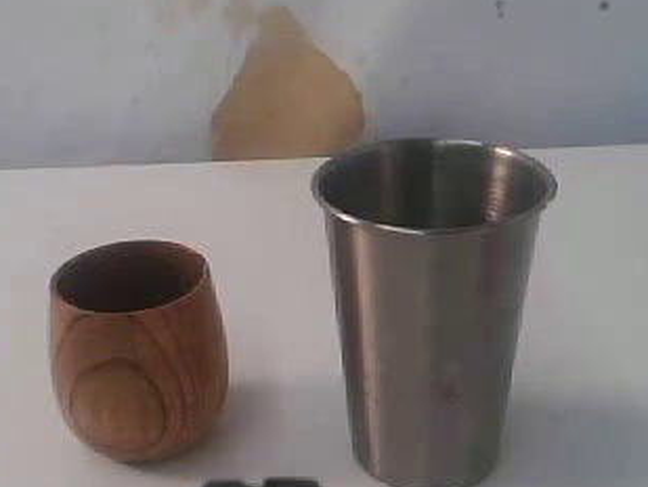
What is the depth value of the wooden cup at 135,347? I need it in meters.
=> Somewhere near 0.381 meters.
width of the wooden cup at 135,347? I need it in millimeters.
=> 69 millimeters or so.
